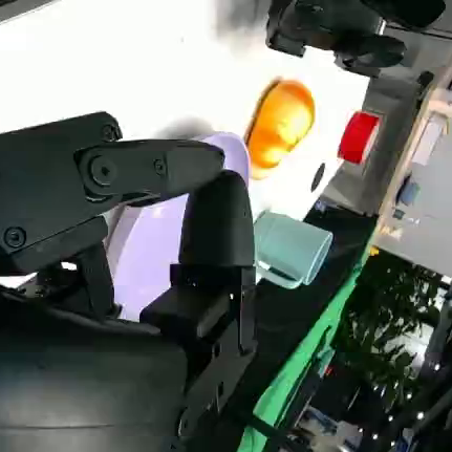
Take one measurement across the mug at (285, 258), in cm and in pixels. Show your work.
Real size ≈ 9.4 cm
Endpoints: (279, 285), (296, 219)
Size in the image = √((296 − 279)² + (285 − 219)²) = 68 px
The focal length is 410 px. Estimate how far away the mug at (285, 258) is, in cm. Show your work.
Depth = focal length × real size ÷ size in the image = 410 × 9.4 ÷ 68 = 56.7 cm
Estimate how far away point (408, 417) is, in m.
4.277
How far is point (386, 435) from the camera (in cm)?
409.4
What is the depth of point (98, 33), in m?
0.216
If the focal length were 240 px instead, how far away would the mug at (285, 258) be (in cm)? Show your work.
Depth = focal length × real size ÷ size in the image = 240 × 9.4 ÷ 68 = 33.2 cm
